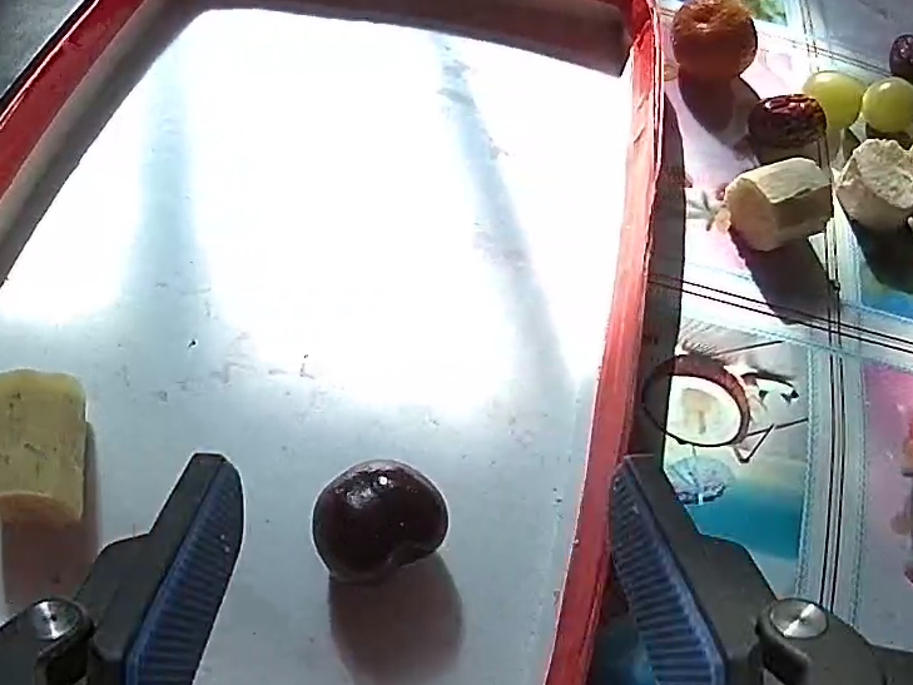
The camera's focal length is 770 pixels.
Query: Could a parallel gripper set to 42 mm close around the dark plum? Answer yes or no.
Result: Yes.
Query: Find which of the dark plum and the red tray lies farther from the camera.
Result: The red tray.
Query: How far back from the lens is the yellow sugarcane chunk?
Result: 168 mm.
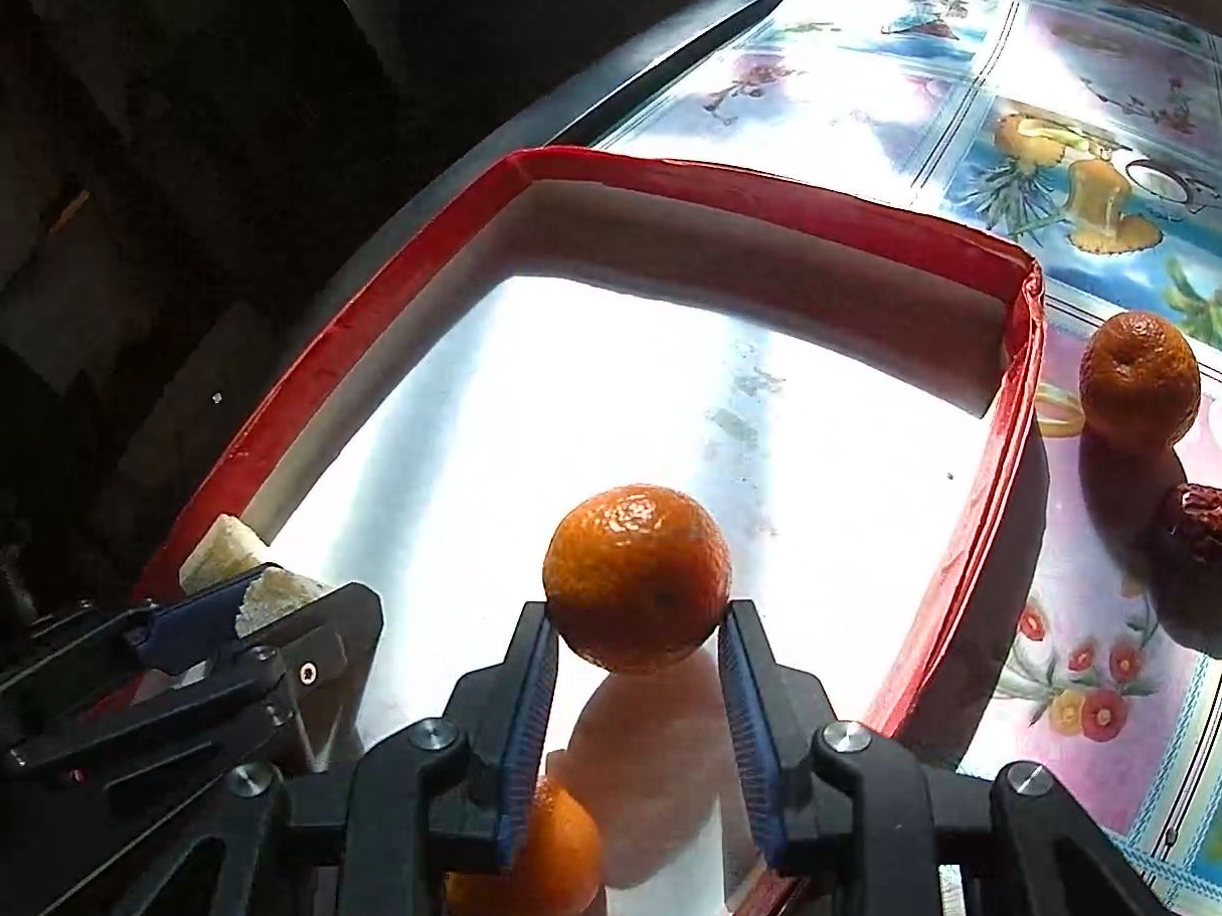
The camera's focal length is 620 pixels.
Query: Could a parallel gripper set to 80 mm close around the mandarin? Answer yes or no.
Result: Yes.
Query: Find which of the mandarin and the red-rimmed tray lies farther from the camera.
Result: The red-rimmed tray.
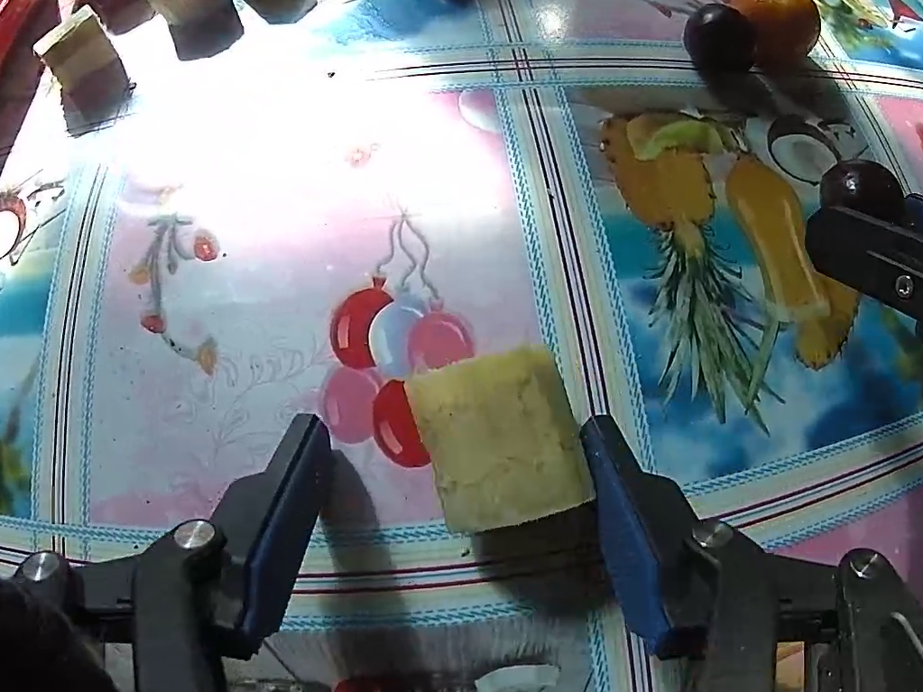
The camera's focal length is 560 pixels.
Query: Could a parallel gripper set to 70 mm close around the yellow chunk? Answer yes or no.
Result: Yes.
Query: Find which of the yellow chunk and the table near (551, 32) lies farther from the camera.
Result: The table.
